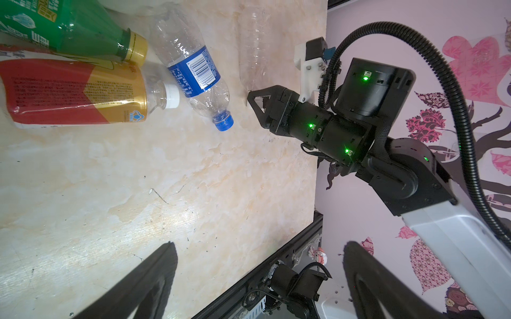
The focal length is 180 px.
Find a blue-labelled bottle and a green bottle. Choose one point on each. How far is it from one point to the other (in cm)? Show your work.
Blue-labelled bottle: at (176, 41), depth ≈ 21.0 cm
Green bottle: at (71, 27), depth ≈ 14.4 cm
Offset across the image ≈ 6.1 cm
Depth offset = 21.0 - 14.4 = 6.6 cm
Distance = sqrt(offset across the image^2 + depth offset^2) = sqrt(6.1^2 + 6.6^2) = 9.0 cm
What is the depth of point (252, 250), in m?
0.42
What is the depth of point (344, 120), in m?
0.24
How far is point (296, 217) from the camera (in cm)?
56.5
